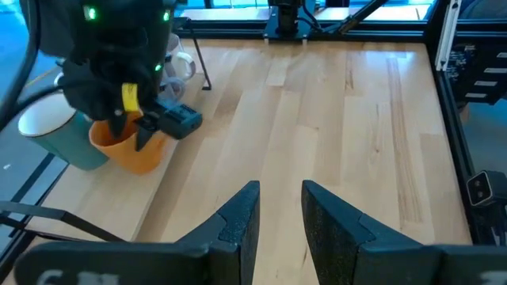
How long is a straight line from the fingertips to the orange mug in centimeters? 37.9 cm
